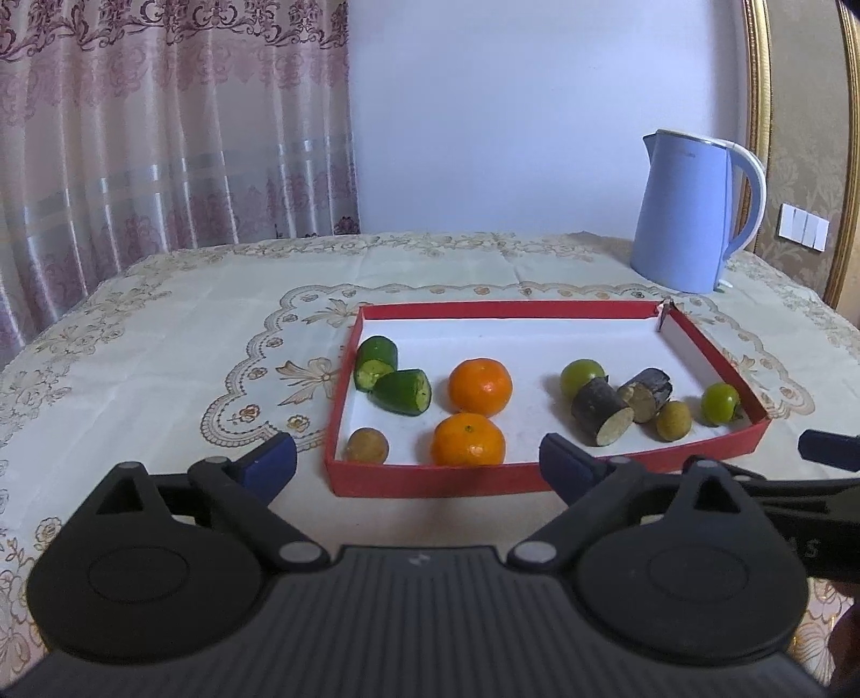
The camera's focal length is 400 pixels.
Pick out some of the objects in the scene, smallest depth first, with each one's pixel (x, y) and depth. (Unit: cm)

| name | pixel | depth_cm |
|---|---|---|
| orange tangerine | [461, 439] | 21.6 |
| brown round fruit | [366, 445] | 22.5 |
| green round fruit | [674, 421] | 23.4 |
| green round fruit | [720, 402] | 24.2 |
| orange tangerine | [484, 386] | 26.4 |
| green cucumber piece | [405, 392] | 27.2 |
| green round fruit | [578, 373] | 27.6 |
| green cucumber piece | [377, 356] | 29.5 |
| floral tablecloth | [178, 359] | 34.7 |
| red and white tray | [535, 340] | 36.3 |
| blue electric kettle | [683, 242] | 46.4 |

